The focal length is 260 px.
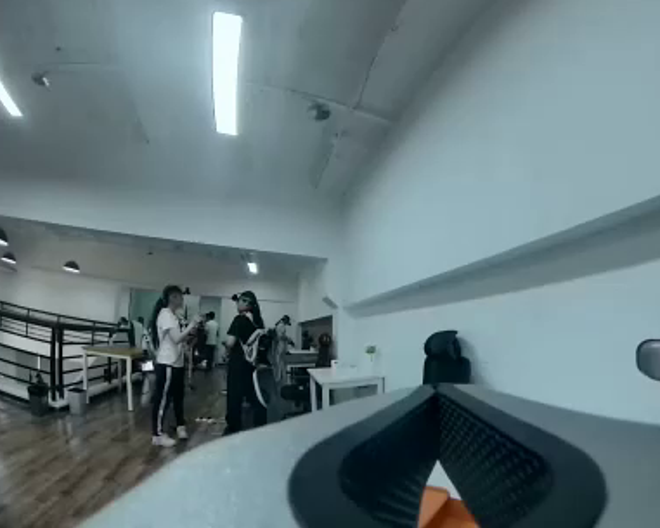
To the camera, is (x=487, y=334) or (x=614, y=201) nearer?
(x=614, y=201)

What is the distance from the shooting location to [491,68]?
1.01m

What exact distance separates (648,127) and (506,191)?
23.60 inches

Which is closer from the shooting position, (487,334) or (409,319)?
(487,334)

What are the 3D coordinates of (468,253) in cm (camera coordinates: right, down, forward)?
(64.3, -5.0, 110.8)

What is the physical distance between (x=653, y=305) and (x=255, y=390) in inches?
121.02

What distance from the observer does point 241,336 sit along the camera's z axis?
272.2cm

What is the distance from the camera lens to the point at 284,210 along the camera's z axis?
3.53 m

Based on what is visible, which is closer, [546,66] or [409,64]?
[546,66]

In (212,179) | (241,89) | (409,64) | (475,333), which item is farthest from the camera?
(212,179)

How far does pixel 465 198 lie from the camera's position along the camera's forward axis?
117.2 centimetres

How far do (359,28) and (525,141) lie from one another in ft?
5.18

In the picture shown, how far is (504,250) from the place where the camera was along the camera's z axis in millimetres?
886

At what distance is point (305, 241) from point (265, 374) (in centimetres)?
167.0

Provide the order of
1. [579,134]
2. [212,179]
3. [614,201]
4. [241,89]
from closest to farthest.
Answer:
[614,201], [579,134], [241,89], [212,179]

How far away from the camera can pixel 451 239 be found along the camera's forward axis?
49.45 inches

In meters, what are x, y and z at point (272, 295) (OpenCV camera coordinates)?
(-1.239, 0.664, 5.878)

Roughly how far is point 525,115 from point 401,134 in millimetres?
1375

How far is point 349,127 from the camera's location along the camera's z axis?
241.2 centimetres

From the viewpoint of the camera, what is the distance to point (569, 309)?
27.38 inches

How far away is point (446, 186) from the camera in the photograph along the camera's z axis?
1.35 metres

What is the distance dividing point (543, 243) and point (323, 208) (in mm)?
3112

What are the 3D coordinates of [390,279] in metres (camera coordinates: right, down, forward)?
(0.449, 0.119, 1.940)
